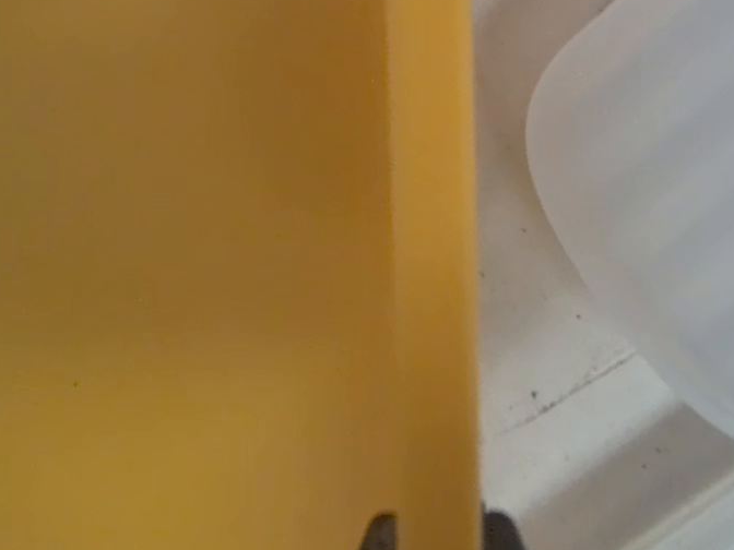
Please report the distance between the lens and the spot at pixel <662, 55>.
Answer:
0.116 metres
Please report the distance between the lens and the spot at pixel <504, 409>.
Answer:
0.143 metres
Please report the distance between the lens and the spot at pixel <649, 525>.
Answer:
0.136 metres
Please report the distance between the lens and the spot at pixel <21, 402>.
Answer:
0.168 metres
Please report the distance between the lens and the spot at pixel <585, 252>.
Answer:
0.128 metres
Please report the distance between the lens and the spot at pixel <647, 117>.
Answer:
0.119 metres
